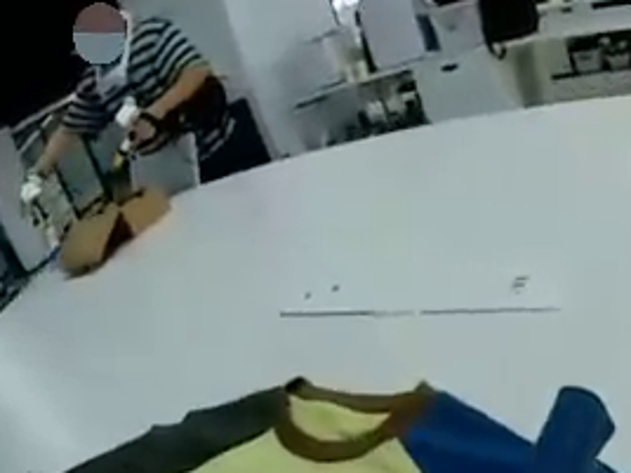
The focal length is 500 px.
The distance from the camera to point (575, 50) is 3940 millimetres.
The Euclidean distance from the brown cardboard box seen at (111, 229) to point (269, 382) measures 974 millimetres.
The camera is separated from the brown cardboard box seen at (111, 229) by 1252 millimetres.
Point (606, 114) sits 673 millimetres from the camera.
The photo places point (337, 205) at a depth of 762 millimetres.
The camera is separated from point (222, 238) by 876 millimetres.
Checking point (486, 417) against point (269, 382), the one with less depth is point (486, 417).
